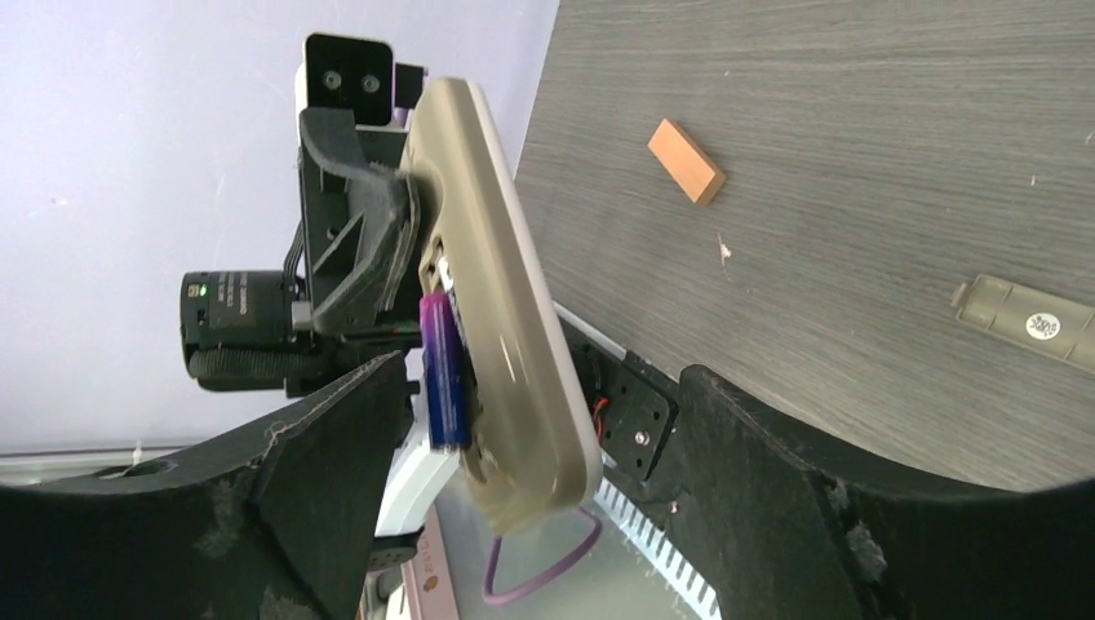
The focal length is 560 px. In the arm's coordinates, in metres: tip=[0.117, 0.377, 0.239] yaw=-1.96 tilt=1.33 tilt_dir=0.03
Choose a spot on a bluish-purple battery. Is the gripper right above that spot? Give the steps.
Bluish-purple battery: pixel (440, 368)
Spot straight below the gripper: (539, 374)
Gap right in the picture: about -0.012 m
Gap up in the picture: about 0.002 m
Picture right, in the arm's axes = (cos(yaw), sin(yaw)) = (cos(-1.96), sin(-1.96)) = (-0.379, -0.925)
Picture up, in the arm's axes = (-sin(yaw), cos(yaw)) = (0.925, -0.379)
Move = gap right * picture right + gap up * picture up = -0.012 * (-0.379, -0.925) + 0.002 * (0.925, -0.379) = (0.006, 0.010) m
Goal = tip + move = (0.117, 0.377) + (0.006, 0.010) = (0.123, 0.387) m
Length of the move = sqrt(0.006^2 + 0.010^2) = 0.012 m
Lined up (within 0.02 m)? 0.012 < 0.02, so yes
